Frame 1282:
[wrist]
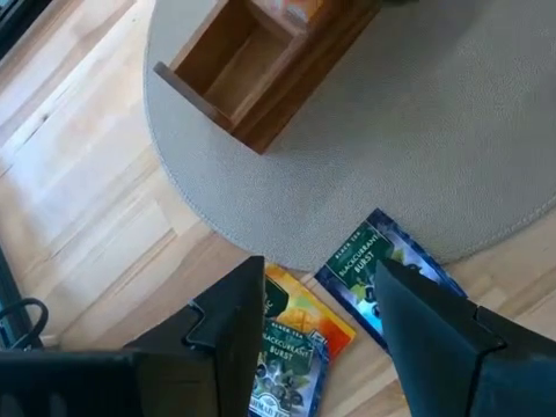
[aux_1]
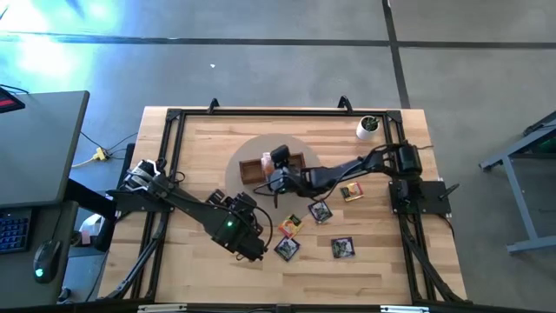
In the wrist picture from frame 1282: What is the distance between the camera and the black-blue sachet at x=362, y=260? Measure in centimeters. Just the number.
24.6

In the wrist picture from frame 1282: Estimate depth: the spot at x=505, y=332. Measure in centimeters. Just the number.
6.3

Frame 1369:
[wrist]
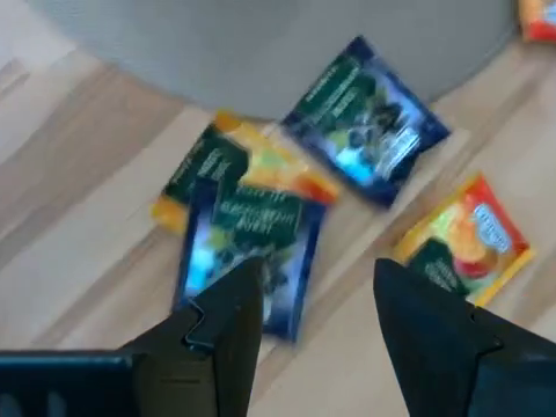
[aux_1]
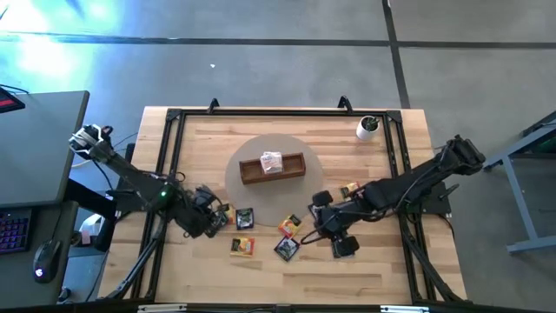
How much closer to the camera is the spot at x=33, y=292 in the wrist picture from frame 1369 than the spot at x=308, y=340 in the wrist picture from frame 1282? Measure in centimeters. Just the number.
7.3

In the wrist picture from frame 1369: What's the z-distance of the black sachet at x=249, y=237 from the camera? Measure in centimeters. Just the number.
18.9

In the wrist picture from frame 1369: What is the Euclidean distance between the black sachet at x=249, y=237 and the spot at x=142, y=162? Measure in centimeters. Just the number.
6.5

